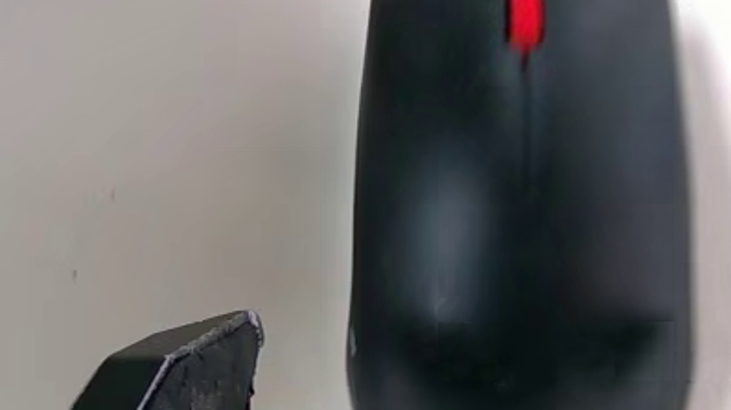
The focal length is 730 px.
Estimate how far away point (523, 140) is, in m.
0.11
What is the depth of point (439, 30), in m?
0.12
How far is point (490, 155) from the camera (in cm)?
11.5
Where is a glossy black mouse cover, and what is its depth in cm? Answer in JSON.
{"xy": [522, 315], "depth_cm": 10.9}
